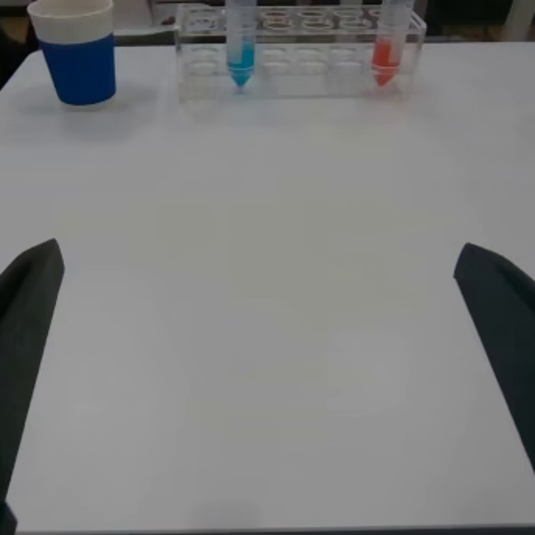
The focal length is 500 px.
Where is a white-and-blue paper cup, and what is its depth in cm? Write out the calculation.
Position in the image: (75, 28)
Opposite edges: (44, 53), (112, 51)
Span in pixels = sqrt((112 - 44)^2 + (53 - 51)^2) = 68 px
Physical span ≈ 6.2 cm
Depth = focal length * physical span / span in pixels = 500 * 6.2 / 68 = 45.6 cm
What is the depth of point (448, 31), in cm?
280.8
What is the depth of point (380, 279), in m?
0.324
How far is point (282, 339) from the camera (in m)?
0.288
